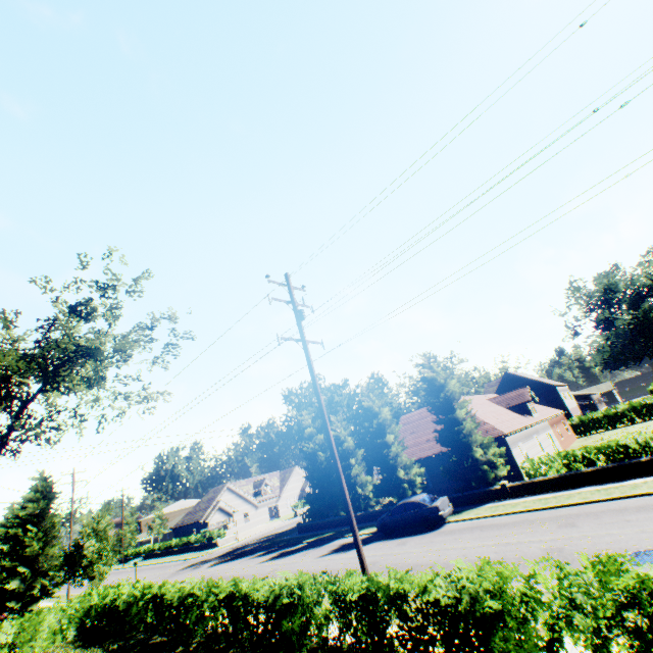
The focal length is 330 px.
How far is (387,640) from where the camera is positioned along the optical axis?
6914 millimetres

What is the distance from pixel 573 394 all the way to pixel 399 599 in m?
83.2

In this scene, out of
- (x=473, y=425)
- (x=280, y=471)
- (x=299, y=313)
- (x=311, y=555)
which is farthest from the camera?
(x=280, y=471)

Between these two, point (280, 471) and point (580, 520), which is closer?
point (580, 520)

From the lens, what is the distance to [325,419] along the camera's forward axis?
1112 centimetres

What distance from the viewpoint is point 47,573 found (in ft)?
99.0

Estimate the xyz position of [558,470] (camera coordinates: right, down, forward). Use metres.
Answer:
(13.44, 8.36, 18.91)

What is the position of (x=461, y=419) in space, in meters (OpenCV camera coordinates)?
(9.87, 6.82, 23.84)

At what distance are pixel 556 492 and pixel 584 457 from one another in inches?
100

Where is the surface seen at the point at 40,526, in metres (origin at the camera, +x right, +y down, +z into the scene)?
(-27.75, 19.44, 31.66)

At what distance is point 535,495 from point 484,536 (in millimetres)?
6360

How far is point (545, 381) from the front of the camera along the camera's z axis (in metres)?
50.8

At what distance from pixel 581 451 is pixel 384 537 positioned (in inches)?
488

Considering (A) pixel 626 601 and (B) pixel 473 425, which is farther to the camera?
(B) pixel 473 425

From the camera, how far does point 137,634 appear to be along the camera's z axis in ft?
50.9

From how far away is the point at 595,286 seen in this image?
75.9 metres

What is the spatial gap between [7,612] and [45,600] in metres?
10.9

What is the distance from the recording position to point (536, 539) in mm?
12344

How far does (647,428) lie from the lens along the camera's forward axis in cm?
3219

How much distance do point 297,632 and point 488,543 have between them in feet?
28.3

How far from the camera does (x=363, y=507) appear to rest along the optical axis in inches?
1106

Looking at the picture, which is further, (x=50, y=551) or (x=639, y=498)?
(x=50, y=551)

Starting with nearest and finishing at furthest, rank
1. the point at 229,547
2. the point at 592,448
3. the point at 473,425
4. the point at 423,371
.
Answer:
the point at 592,448 → the point at 473,425 → the point at 423,371 → the point at 229,547
